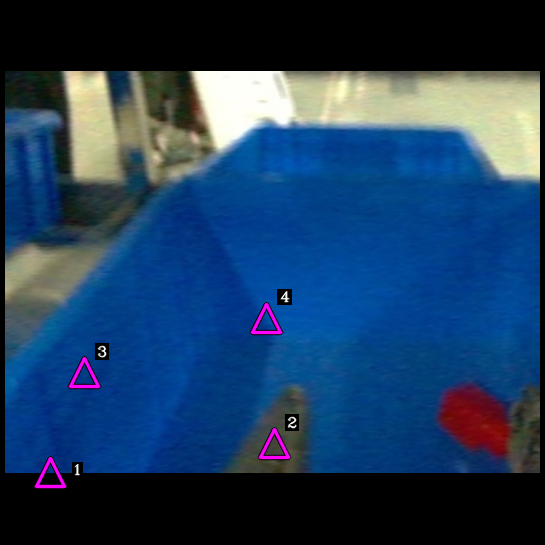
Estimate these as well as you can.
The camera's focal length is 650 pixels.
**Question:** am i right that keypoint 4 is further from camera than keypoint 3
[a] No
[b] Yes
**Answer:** b

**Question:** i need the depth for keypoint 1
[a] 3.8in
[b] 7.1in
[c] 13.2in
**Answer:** c

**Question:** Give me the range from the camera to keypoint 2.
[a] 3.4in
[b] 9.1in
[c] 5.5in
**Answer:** a

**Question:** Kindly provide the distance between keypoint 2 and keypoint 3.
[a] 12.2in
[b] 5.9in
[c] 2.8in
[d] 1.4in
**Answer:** a

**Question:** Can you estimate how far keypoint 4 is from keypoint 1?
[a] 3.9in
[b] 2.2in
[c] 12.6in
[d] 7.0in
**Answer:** c

